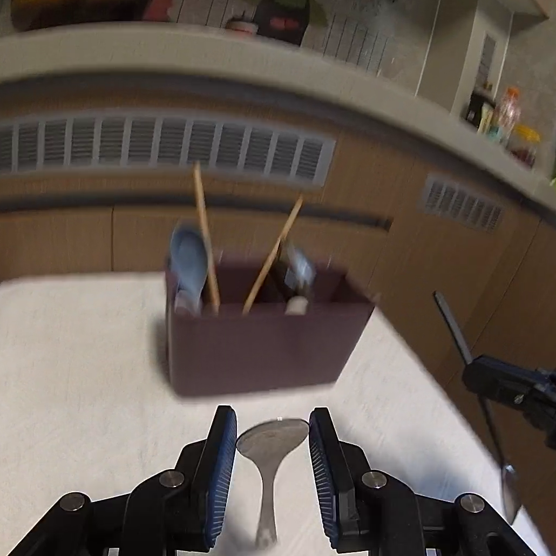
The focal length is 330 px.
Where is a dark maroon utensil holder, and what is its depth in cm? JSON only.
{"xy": [268, 348], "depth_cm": 28.2}
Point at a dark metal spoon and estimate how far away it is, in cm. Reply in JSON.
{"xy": [264, 443], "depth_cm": 11.6}
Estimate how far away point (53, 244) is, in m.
0.373
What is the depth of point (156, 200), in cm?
39.9
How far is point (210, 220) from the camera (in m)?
0.436
